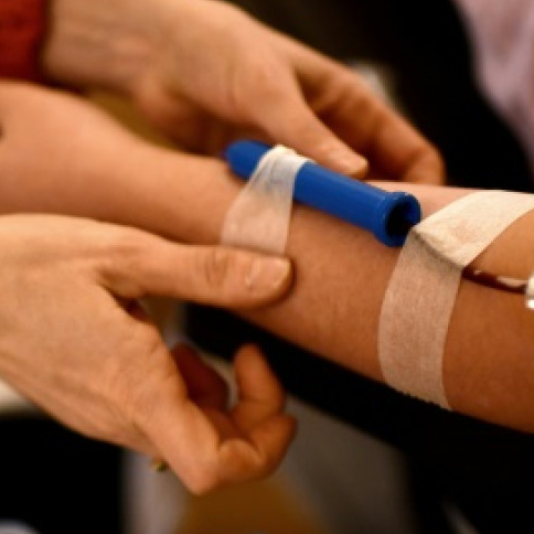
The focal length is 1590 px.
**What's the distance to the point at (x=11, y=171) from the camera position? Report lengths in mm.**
657

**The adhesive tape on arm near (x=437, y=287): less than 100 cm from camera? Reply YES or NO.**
YES

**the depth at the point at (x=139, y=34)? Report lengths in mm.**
684

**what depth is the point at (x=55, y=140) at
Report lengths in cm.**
65.1

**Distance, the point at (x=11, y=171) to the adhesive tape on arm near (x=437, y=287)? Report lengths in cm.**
19.9

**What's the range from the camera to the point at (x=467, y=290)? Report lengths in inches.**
21.1

